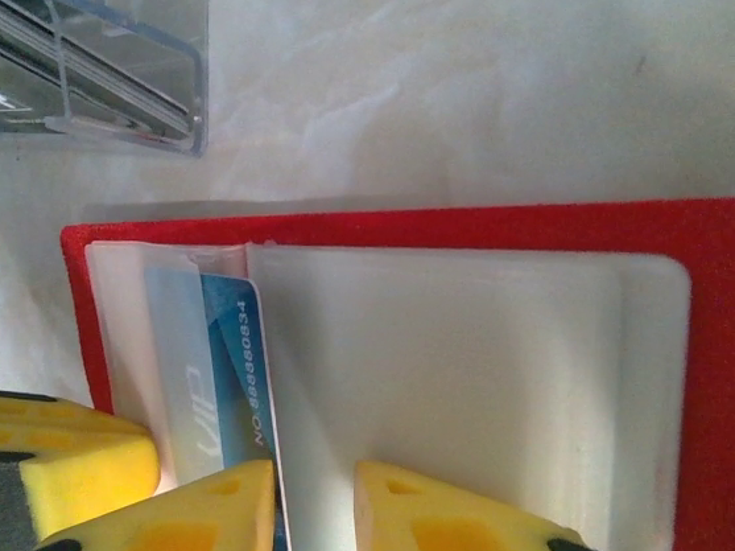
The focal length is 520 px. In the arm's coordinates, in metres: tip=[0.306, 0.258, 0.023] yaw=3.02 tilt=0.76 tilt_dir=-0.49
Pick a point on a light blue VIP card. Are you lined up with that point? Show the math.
Light blue VIP card: at (226, 407)
Spot straight below the gripper: (342, 470)
Error right in the picture ≈ -0.030 m
Error up in the picture ≈ 0.005 m
Picture right, in the arm's axes = (cos(yaw), sin(yaw)) = (cos(3.02), sin(3.02)) = (-0.993, 0.121)
Picture up, in the arm's axes = (-sin(yaw), cos(yaw)) = (-0.121, -0.993)
Move = error right × picture right + error up × picture up = -0.030 × (-0.993, 0.121) + 0.005 × (-0.121, -0.993) = (0.029, -0.009) m
Target = tip + move = (0.306, 0.258) + (0.029, -0.009) = (0.335, 0.249) m
Length of the move = √(0.029² + (-0.009)²) = 0.030 m
Lined up (within 0.02 m)? 0.030 ≥ 0.02, so no
